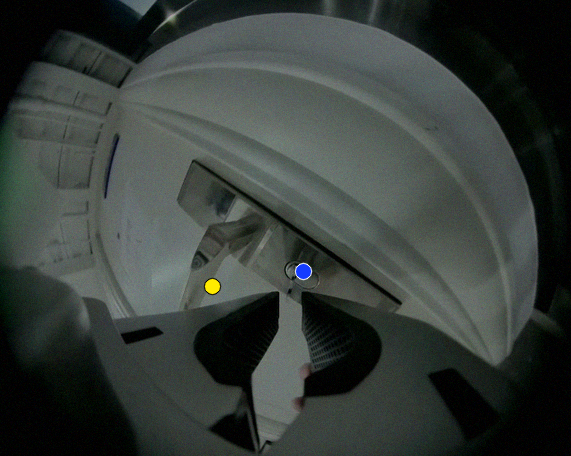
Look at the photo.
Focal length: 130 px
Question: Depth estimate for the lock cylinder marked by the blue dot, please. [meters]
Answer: 0.134 meters.

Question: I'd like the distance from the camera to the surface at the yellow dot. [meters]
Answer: 0.180 meters.

